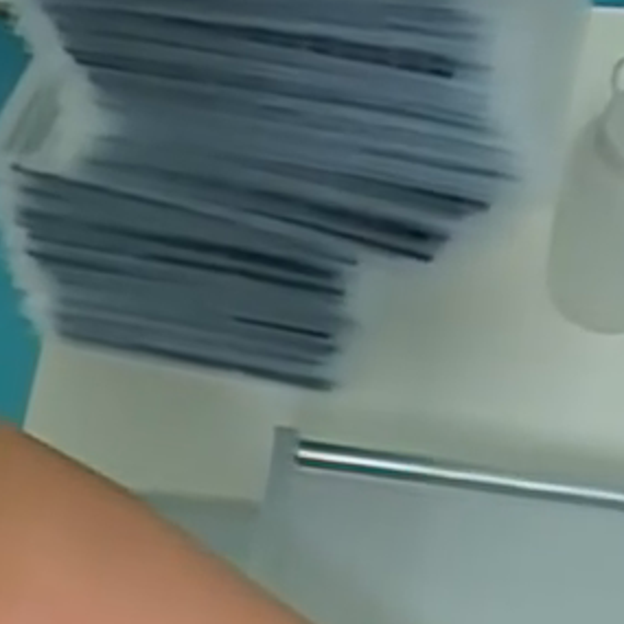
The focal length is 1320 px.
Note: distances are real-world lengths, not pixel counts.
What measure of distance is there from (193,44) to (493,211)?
0.14 m

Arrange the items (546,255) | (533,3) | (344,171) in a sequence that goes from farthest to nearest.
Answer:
(546,255), (344,171), (533,3)

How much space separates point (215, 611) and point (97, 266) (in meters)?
0.33

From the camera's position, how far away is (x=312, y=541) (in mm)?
607

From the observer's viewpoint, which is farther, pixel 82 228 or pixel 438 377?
pixel 438 377

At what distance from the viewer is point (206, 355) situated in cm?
80.3

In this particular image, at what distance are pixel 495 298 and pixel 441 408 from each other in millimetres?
75

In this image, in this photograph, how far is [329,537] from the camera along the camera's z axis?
1.991 feet

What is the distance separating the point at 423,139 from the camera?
1.682ft

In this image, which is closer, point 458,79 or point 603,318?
point 458,79

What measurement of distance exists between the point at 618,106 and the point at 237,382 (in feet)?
0.92

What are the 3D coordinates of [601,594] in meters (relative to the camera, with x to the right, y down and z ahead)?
(0.124, 0.121, 0.597)

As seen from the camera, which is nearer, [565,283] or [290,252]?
[290,252]

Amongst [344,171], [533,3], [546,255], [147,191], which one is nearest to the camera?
[533,3]

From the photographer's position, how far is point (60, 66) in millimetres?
534

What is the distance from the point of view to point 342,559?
1.987 feet

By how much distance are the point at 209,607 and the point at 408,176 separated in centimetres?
21.0

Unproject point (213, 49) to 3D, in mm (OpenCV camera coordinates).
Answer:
(-38, -101, 502)

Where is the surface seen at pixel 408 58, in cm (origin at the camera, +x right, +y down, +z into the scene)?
(3.6, -9.4, 48.6)

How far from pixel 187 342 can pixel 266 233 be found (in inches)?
7.05

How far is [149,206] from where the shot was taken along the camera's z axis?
0.64m

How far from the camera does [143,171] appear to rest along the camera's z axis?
1.984 ft

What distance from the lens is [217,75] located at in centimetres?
51.2
